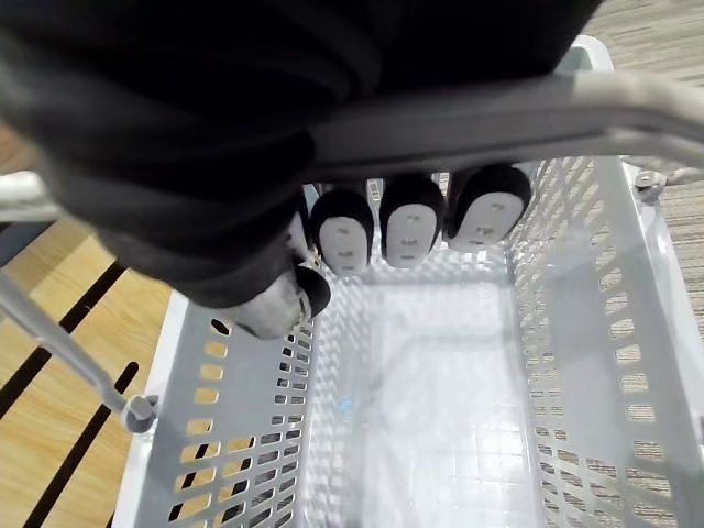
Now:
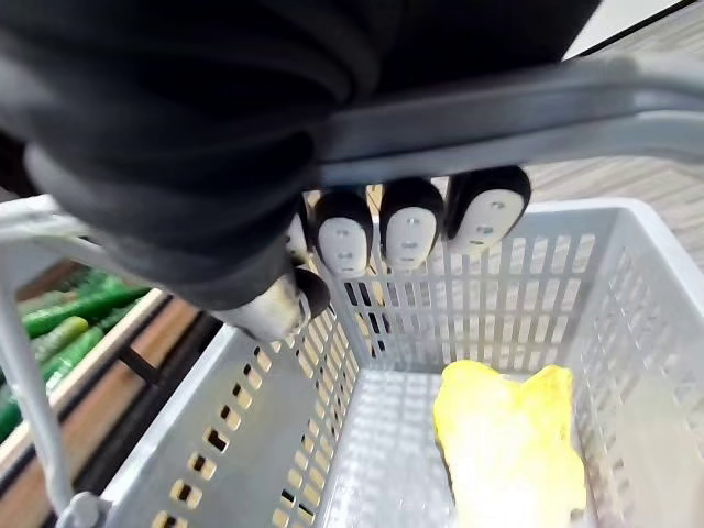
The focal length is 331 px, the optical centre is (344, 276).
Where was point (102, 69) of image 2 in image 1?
on the gripper
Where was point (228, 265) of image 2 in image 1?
on the gripper
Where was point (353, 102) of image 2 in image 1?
on the gripper
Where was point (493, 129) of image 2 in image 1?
on the gripper
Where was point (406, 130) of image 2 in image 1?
on the gripper
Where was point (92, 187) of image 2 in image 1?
on the gripper
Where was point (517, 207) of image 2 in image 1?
on the gripper
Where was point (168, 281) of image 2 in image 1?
on the gripper
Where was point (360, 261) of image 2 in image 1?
on the gripper
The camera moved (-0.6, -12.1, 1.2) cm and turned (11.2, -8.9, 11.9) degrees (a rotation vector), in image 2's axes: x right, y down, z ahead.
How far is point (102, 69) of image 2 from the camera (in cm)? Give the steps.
Same point in image 1: it moves with the camera, so can't triangulate
Depth ≈ 3.8 cm
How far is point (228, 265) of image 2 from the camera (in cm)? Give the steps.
Same point in image 1: it moves with the camera, so can't triangulate
Depth ≈ 6.7 cm
